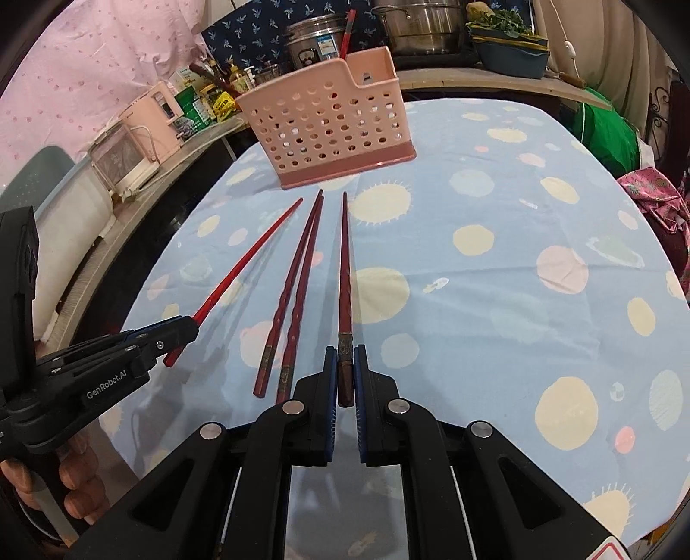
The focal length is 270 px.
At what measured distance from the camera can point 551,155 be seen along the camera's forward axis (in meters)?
0.237

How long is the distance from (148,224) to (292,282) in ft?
1.997

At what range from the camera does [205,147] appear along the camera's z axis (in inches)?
20.25

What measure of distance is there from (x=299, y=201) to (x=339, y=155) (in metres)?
0.076

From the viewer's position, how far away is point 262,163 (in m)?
0.440

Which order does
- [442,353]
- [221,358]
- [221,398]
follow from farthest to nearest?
[221,358] > [221,398] > [442,353]

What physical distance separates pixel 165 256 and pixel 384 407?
0.421 m

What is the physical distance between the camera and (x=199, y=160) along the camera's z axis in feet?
2.016

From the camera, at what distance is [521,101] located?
0.438 m

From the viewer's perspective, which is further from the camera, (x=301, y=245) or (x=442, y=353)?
(x=301, y=245)

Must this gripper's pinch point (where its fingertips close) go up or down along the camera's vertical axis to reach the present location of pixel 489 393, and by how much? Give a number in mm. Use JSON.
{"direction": "down", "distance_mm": 24}

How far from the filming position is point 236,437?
6.5 cm

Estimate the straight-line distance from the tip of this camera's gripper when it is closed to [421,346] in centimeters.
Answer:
5.8

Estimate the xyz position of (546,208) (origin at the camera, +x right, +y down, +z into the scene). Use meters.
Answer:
(0.187, -0.076, 0.191)

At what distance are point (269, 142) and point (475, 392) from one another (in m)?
0.335

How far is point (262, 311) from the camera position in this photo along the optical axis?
222mm

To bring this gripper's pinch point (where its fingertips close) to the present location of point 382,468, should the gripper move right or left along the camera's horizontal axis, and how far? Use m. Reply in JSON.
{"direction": "right", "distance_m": 0.019}

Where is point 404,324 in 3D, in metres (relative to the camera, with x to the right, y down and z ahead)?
(0.039, 0.023, 0.177)

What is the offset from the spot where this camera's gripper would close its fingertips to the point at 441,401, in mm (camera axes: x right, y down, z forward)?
(54, 29, 9)

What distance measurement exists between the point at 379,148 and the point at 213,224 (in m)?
0.256

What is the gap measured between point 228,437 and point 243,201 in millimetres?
366

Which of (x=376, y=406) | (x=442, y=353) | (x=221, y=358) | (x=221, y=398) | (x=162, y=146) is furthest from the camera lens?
(x=162, y=146)

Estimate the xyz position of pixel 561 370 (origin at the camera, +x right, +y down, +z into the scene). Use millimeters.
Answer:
(132, 50, 120)

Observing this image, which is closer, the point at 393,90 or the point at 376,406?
the point at 376,406

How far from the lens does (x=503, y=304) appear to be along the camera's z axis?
6.27 inches

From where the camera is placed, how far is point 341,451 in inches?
5.42

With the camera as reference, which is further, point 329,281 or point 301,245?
point 301,245
